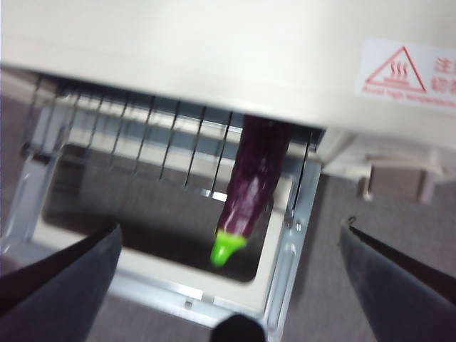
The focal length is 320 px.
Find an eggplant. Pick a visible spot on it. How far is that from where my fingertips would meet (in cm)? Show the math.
Where the fingertips would meet: pixel (233, 231), depth ≈ 13.4 cm
Eggplant: pixel (265, 137), depth ≈ 22.1 cm
Ahead = object depth - fingertip depth = 22.1 - 13.4 = 8.7 cm
Right of the fingertips ≈ 2.2 cm
Down from the fingertips ≈ -4.9 cm
Straight-line distance = sqrt(ahead^2 + right^2 + down^2) = sqrt(8.7^2 + 2.2^2 + (-4.9)^2) = 10.2 cm
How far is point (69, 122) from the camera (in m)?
0.33
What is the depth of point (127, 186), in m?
0.35
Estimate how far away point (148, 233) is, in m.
0.34
